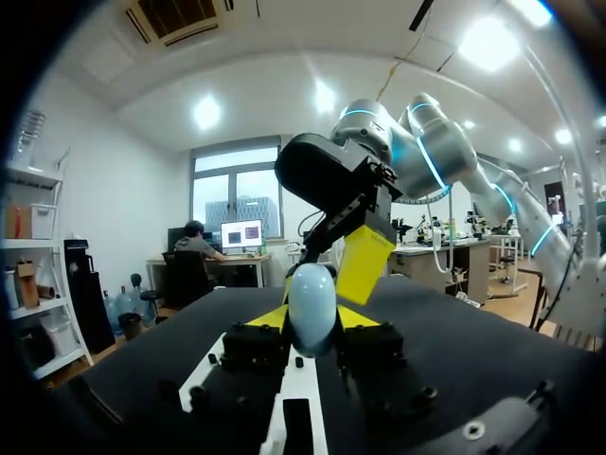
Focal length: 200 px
Q1. the camera and pixel (x=320, y=386) more than 0.25 meters apart? Return a boolean.
A1. false

Q2. Note to self: check how much farther pixel (x=293, y=240) is from the camera than pixel (x=356, y=209). In m, please. Just the number.
A2. 2.67

Q3. what is distance between pixel (x=356, y=209) and pixel (x=298, y=347)
In m, please. Just the number.
A3. 0.13

Q4. How much distance separates the camera from pixel (x=298, y=347)? In m, please. Just the number.
A4. 0.09

Q5. Find the depth of pixel (x=249, y=284). In m, please. Just the number.
A5. 2.17

Q6. How far is pixel (x=157, y=227) from where the picture was taken? In m, please. Just the number.
A6. 2.19

